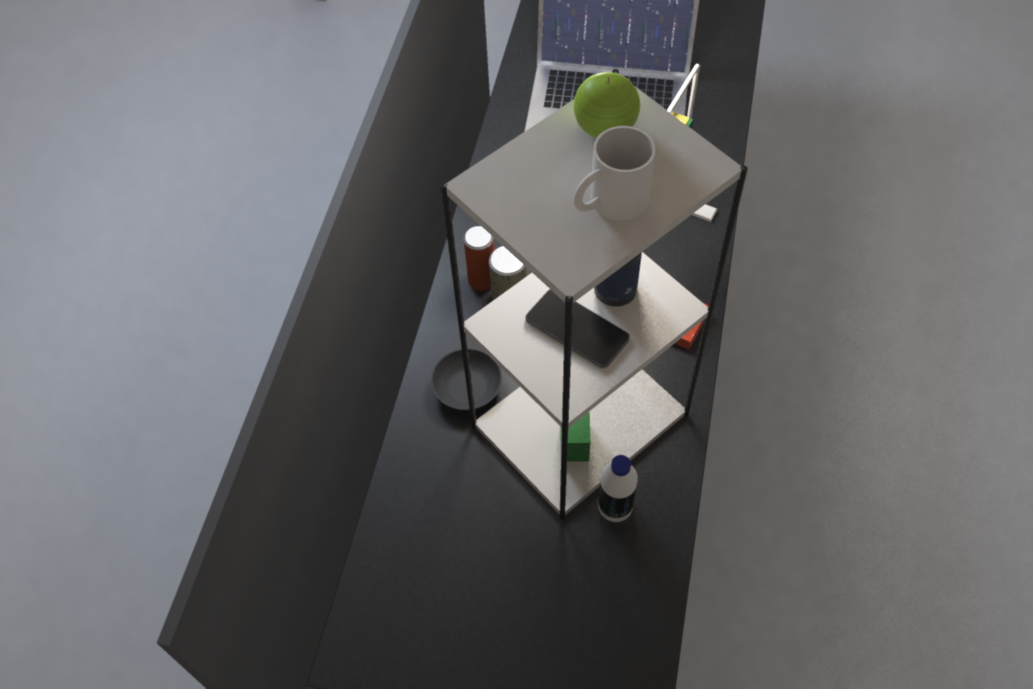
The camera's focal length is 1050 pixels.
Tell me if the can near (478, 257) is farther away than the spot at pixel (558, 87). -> no
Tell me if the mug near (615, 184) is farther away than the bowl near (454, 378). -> no
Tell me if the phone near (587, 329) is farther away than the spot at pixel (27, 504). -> no
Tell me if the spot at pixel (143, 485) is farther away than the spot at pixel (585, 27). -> yes
